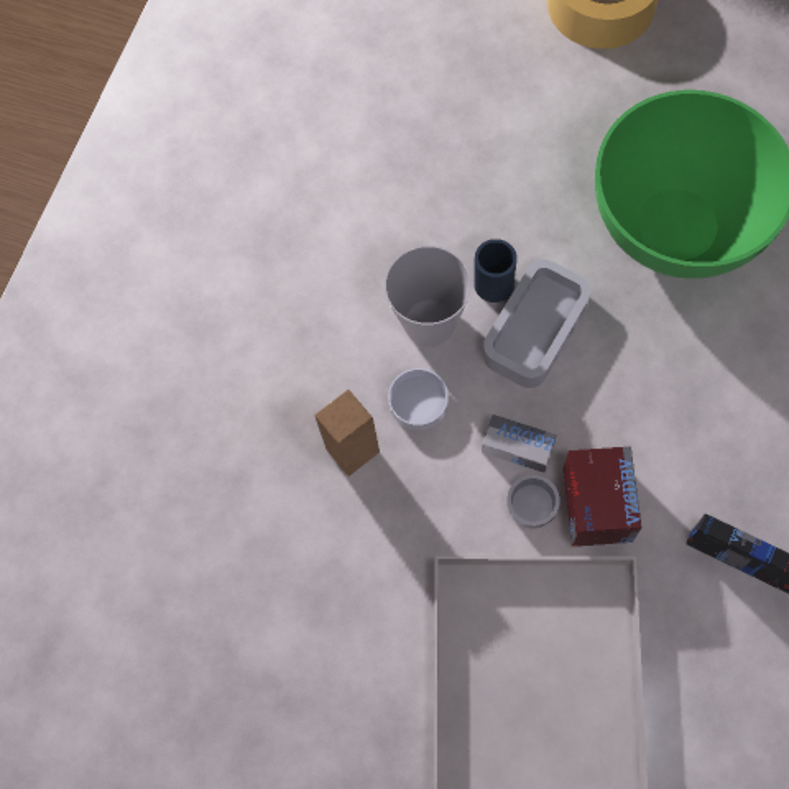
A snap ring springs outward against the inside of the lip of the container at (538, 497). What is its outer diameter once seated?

about 3.9 centimeters

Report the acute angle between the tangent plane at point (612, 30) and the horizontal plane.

about 90 degrees

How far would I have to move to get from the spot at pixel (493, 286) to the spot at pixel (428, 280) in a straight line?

about 6.1 centimeters

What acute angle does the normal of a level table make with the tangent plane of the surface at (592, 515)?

about 90 degrees

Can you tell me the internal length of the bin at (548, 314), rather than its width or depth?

about 9.7 centimeters

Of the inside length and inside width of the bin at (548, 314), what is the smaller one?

about 4.7 centimeters

